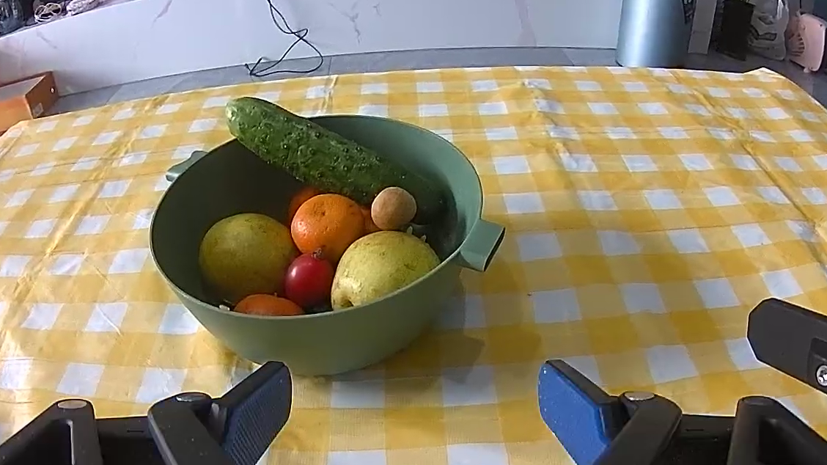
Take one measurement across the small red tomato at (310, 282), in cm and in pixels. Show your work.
Actual span: about 2.7 cm
Edge pixels: (284, 277), (331, 286)
Span in pixels = sqrt((331 - 284)^2 + (286 - 277)^2) = 48 px
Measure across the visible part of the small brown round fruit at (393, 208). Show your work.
Actual span: about 2.7 cm
Edge pixels: (370, 208), (416, 208)
Span in pixels = 416 - 370 = 46 px
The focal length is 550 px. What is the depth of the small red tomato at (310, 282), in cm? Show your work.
Distance = focal length * actual span / span in pixels = 550 * 2.7 / 48 = 30.9 cm
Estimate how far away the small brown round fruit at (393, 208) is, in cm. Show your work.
Distance = focal length * actual span / span in pixels = 550 * 2.7 / 46 = 32.3 cm
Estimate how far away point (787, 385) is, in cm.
28.0
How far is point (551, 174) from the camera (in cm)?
46.2
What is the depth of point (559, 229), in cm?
40.6
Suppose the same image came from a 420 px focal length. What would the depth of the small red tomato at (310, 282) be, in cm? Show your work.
Distance = focal length * actual span / span in pixels = 420 * 2.7 / 48 = 23.6 cm
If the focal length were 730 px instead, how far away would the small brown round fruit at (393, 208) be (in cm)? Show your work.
Distance = focal length * actual span / span in pixels = 730 * 2.7 / 46 = 42.8 cm
